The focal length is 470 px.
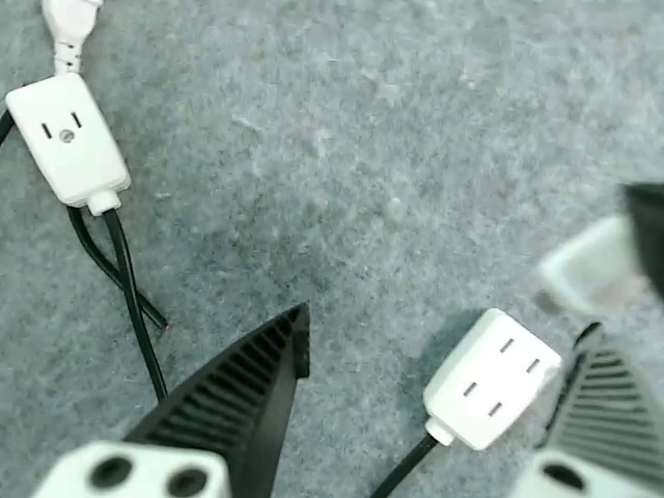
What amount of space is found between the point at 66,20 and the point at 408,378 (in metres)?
0.203

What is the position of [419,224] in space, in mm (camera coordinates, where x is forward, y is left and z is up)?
(193, -37, 10)

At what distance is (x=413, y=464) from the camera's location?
0.192m

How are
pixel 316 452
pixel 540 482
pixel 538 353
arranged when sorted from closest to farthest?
pixel 540 482, pixel 538 353, pixel 316 452

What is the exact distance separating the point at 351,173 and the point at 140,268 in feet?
0.324

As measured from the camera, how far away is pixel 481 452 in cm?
19.2

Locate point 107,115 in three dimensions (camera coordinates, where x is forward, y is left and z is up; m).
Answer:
(0.202, 0.095, 0.057)

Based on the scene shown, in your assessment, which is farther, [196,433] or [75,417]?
[75,417]

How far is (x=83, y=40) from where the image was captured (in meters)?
0.199

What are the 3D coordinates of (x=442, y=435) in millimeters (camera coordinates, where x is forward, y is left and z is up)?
(184, -44, -73)

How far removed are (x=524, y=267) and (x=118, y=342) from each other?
0.569 ft

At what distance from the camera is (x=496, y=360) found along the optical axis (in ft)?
0.569

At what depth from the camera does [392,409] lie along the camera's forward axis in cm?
19.5

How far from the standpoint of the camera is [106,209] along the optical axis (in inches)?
7.39

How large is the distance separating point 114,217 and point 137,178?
2.0 cm

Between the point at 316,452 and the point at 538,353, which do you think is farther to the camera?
the point at 316,452

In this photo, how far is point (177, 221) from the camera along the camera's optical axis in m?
0.201

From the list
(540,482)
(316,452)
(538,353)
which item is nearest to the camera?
(540,482)

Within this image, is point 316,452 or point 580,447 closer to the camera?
point 580,447

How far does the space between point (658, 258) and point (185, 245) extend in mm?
171

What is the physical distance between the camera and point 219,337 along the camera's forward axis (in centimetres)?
20.0

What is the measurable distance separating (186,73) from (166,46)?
1.4cm

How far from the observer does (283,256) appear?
0.648ft
